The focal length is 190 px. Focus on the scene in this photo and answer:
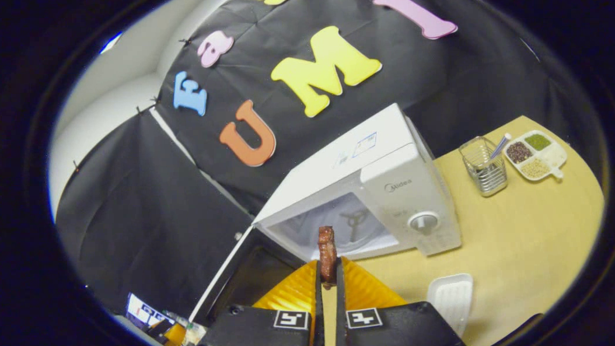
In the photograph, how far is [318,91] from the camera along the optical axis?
2.176 ft

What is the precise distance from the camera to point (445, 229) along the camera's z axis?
227 mm

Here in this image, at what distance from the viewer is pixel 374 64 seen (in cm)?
51.8

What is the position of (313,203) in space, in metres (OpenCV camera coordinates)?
(0.009, 0.060, 0.320)

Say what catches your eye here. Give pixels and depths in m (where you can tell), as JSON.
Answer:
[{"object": "wire utensil holder", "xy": [486, 167]}, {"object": "white microwave", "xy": [388, 188], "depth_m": 0.226}, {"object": "empty white dish", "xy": [451, 299], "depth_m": 0.158}]

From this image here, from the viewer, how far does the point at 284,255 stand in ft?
1.433

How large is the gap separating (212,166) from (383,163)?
1094 millimetres

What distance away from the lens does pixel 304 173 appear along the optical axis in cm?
45.9

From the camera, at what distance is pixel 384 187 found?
0.228m

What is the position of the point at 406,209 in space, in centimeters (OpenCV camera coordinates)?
(14.1, 5.7, 23.4)

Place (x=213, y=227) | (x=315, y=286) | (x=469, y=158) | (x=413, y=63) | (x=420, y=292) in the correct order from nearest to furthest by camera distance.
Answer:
(x=315, y=286), (x=420, y=292), (x=469, y=158), (x=413, y=63), (x=213, y=227)

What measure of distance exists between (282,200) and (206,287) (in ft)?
3.595

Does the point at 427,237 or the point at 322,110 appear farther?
the point at 322,110

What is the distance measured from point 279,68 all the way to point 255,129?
33.8cm

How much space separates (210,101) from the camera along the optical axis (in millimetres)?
836

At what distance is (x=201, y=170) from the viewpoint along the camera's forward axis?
110.0 cm

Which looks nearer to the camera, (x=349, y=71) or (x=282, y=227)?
(x=282, y=227)

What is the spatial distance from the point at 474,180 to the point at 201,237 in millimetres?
1216
